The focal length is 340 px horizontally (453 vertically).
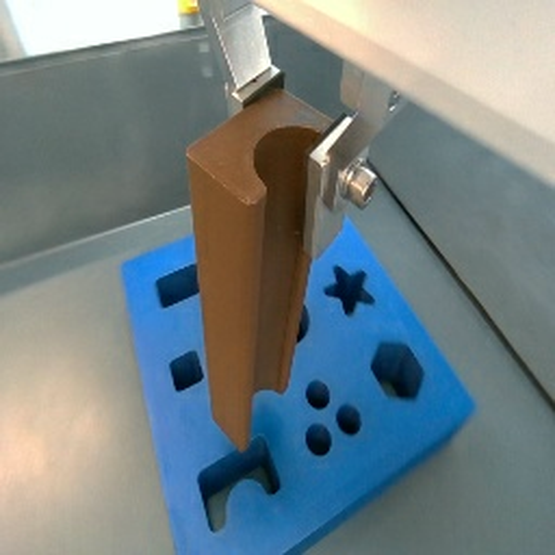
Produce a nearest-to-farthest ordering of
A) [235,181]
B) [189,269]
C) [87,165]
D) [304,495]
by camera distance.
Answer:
[235,181]
[304,495]
[189,269]
[87,165]

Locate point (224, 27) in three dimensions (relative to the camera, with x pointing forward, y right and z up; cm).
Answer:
(11.6, -1.6, 6.5)

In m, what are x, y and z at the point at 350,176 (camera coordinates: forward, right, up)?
(0.115, 0.027, 0.026)

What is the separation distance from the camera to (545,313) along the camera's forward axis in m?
0.320

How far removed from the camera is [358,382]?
0.873 ft

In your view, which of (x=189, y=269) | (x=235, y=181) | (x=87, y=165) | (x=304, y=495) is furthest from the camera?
(x=87, y=165)

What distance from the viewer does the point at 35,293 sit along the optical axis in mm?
363

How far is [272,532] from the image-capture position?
0.698ft

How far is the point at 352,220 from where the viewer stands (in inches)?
17.14

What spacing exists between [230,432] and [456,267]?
307 millimetres

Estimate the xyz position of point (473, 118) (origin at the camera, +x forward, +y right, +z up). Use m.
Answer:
(0.064, 0.039, 0.023)

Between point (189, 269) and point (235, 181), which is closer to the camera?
point (235, 181)

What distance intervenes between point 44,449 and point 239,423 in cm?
20.2

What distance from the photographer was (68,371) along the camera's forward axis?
31.8cm

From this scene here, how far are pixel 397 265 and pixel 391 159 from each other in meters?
0.130

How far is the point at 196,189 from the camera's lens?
0.117 m

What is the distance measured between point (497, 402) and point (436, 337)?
0.221ft

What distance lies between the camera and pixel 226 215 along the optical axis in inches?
4.43

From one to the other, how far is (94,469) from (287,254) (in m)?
0.231

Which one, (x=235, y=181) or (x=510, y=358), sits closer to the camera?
(x=235, y=181)

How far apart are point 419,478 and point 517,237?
8.42 inches

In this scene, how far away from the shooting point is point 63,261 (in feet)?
1.271

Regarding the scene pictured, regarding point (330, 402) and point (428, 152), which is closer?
point (330, 402)
